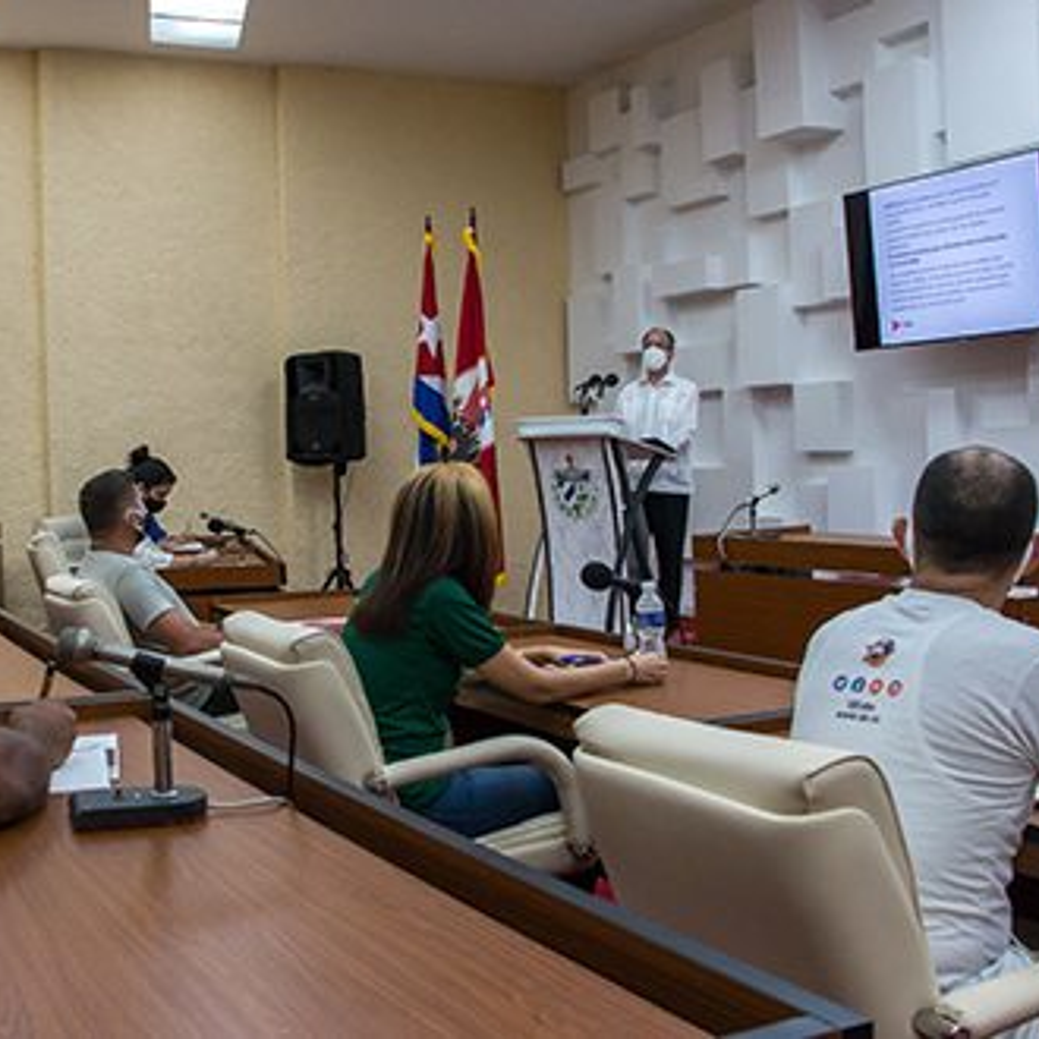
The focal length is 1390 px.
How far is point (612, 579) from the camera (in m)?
3.277
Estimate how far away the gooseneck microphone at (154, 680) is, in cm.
174.5
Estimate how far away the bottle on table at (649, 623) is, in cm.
304.3
